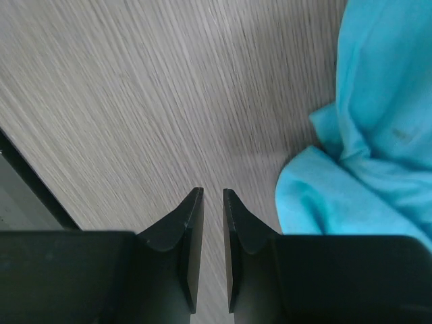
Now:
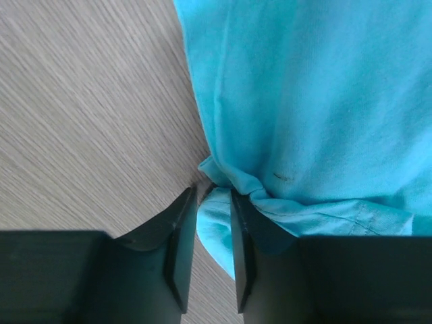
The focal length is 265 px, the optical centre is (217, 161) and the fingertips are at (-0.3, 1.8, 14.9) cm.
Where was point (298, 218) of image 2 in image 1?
[397, 185]
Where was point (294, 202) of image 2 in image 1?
[399, 167]
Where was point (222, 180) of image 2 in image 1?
[329, 134]
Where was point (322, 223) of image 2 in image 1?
[421, 193]
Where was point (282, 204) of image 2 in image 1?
[389, 167]
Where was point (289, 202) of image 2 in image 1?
[394, 165]
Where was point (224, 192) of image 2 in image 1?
[315, 152]
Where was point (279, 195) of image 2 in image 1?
[387, 156]
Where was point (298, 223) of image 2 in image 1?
[395, 191]
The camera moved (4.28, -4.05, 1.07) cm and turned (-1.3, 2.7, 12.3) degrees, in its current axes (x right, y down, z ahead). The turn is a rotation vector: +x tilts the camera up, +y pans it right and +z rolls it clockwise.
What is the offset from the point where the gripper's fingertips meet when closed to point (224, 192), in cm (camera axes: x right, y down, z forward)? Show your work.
Match in image 1: (315, 152)
Lens distortion: small
Corrected for the turn = (315, 152) rotated by (1.3, -2.7, -12.3) degrees = (297, 127)
Disparity in x = 297 - 224 = 73 px
Pixels from centre = 297 - 217 = 80 px
Depth = (focal length · move right - pixels from centre · move ahead) / disparity = (265 · 4.28 - 80 · 1.07) / 73 = (1134.2 - 85.6) / 73 = 1048.6 / 73 = 14.4 cm
Right of the camera = (x - centre x) · depth / focal length = (224 - 217) · 14.4 / 265 = 0.4 cm
Down from the camera = (y - centre y) · depth / focal length = (192 - 161) · 14.4 / 265 = 1.7 cm
Offset = (right, down, depth) - fingertips = (0.4, 1.7, 14.4) - (-0.3, 1.8, 14.9) = (0.7, -0.1, -0.5) cm
Between the fingers? yes
